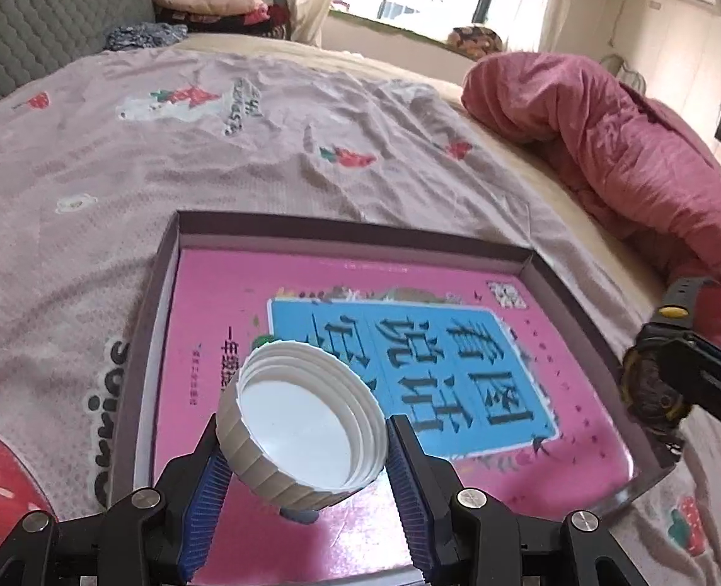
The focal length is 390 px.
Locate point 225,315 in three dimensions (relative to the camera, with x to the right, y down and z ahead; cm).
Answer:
(-7.6, 1.2, 20.9)

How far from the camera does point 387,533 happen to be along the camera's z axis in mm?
142

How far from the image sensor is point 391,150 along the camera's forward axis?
19.12 inches

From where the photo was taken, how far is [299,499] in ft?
0.285

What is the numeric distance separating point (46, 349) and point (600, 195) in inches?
34.34

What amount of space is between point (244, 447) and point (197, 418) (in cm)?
8.7

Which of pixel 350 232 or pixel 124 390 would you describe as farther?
pixel 350 232

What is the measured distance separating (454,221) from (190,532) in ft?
1.303

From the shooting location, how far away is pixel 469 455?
0.182 meters

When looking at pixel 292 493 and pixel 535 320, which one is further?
pixel 535 320

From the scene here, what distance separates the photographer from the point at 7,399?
0.124 metres

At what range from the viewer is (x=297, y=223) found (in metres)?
0.261

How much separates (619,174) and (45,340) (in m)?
0.848

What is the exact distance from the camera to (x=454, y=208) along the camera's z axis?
43.2 cm

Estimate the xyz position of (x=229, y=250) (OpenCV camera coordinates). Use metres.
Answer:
(-0.088, -0.030, 0.252)

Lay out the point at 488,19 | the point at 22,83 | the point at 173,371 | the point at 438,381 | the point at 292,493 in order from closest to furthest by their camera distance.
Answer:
1. the point at 292,493
2. the point at 173,371
3. the point at 438,381
4. the point at 22,83
5. the point at 488,19

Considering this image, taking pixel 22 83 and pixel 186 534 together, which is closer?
pixel 186 534

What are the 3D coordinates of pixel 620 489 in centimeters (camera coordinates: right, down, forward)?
(16.2, 11.2, 17.4)

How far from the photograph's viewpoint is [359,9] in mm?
2708

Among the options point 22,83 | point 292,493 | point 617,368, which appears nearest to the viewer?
point 292,493

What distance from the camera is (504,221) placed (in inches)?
18.44

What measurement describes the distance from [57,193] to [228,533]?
0.298m

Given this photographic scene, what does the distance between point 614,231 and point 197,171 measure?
2.434ft
